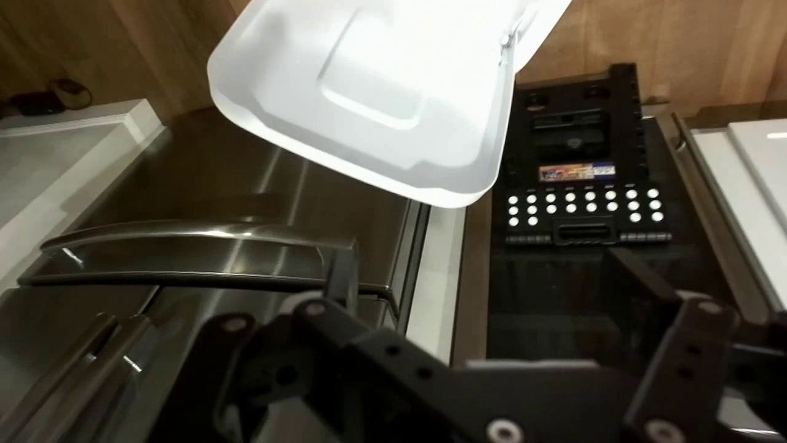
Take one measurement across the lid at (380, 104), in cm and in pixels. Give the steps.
Actual size ≈ 28.3 cm
Opposite edges: (215, 104), (510, 104)
Size in pixels = 510 − 215 = 295 px
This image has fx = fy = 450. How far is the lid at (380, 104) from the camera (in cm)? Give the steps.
Distance from the camera = focal length × actual size ÷ size in pixels = 450 × 28.3 ÷ 295 = 43.2 cm
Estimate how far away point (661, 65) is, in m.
1.065
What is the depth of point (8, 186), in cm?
115.6
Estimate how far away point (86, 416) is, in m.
0.635
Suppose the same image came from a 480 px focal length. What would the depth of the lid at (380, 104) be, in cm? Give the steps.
Distance from the camera = focal length × actual size ÷ size in pixels = 480 × 28.3 ÷ 295 = 46.0 cm
